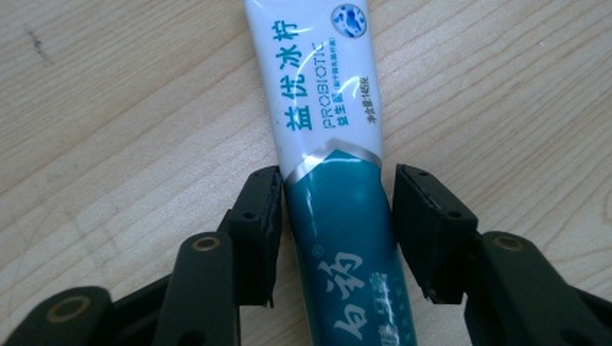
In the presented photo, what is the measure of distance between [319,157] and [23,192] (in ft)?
0.373

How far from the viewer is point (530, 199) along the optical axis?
0.373 ft

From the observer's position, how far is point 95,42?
0.394 ft

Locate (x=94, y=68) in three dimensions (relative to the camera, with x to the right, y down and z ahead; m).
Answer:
(-0.082, -0.040, 0.120)

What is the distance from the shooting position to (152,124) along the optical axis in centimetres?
11.8

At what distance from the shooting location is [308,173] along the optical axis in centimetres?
9.7

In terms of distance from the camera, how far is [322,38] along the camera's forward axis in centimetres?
10.3

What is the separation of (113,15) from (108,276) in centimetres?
10.0

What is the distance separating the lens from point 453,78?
0.117 metres

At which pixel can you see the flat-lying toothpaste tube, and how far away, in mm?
[325,144], 98 mm

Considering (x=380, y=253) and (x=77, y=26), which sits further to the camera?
(x=77, y=26)

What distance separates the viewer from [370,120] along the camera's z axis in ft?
0.336

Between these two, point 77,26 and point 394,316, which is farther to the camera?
point 77,26

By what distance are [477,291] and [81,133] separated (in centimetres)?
13.9

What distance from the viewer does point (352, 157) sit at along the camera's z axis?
98 millimetres

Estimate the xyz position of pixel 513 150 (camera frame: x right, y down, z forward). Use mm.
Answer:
(76, -8, 115)

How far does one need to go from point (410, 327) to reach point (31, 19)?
6.82 inches
